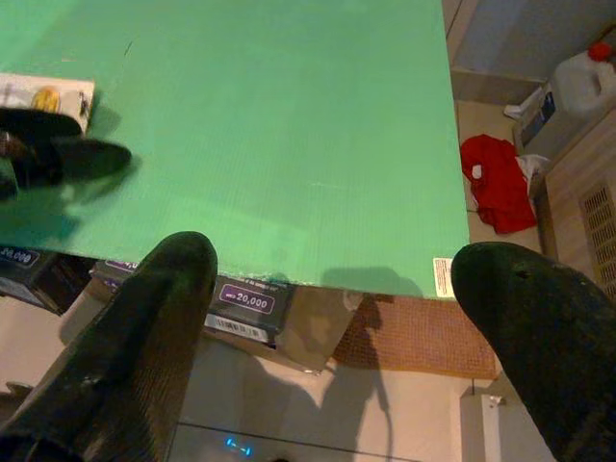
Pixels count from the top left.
Q: Determine whether the point at x=286, y=255 is positioned farther from the camera than the point at x=267, y=92. Reply YES or NO.
A: NO
Q: Estimate the camera's range to the point at x=539, y=412.
A: 7.3 cm
Q: Range to the point at x=499, y=67?
A: 95.6 cm
Q: If I'm looking through this camera, how far away is the point at x=468, y=240?
A: 27.2 cm
Q: What's the distance between the point at x=499, y=67 and the point at x=286, y=255?
A: 94.8 cm
Q: What's the camera's distance to the point at x=551, y=49?
A: 90.5 cm
Q: Guess how far the point at x=583, y=358 is from the lens.
A: 6.2 cm
